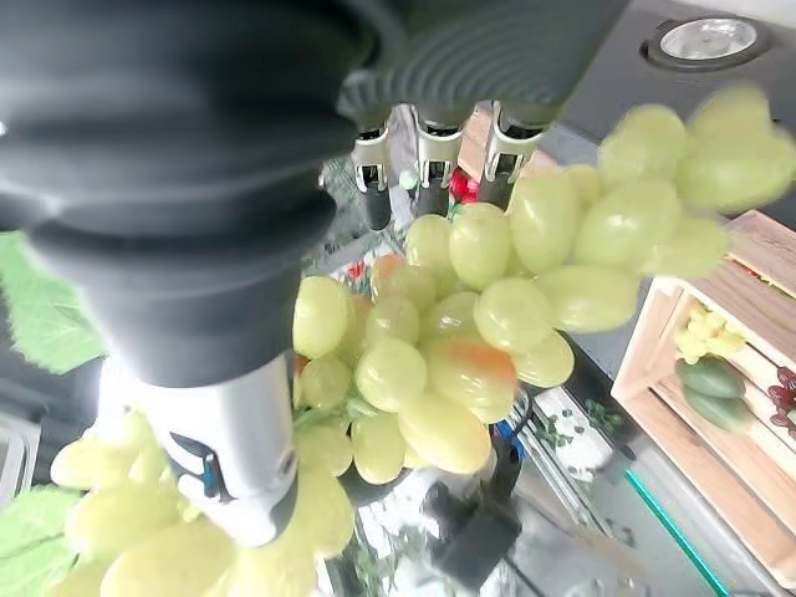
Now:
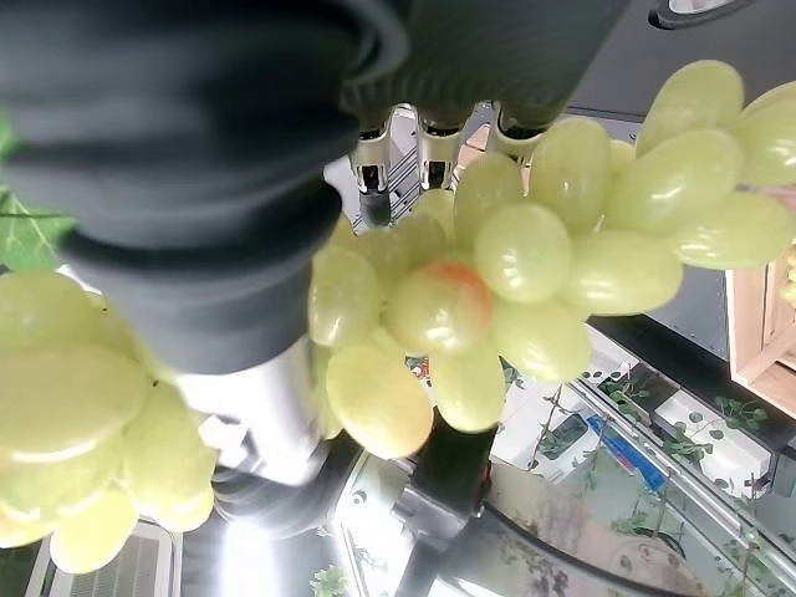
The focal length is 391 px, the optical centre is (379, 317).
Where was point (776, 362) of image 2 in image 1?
[649, 388]
